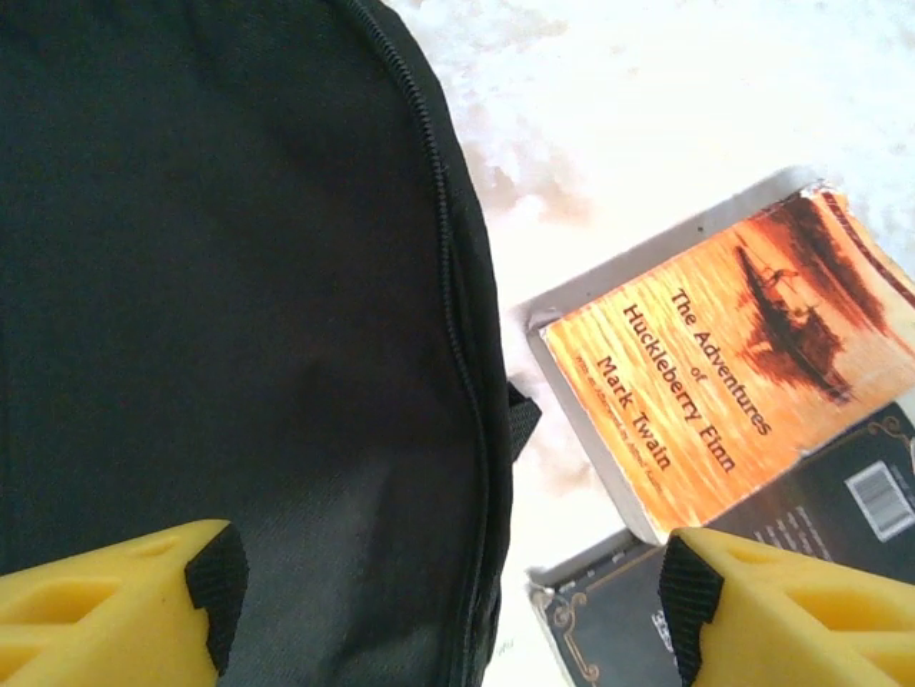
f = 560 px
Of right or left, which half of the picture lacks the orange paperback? Left
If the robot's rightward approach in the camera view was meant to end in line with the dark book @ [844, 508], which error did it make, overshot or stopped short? Stopped short
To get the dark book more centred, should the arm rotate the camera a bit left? No
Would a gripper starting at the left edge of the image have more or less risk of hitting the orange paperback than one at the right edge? Less
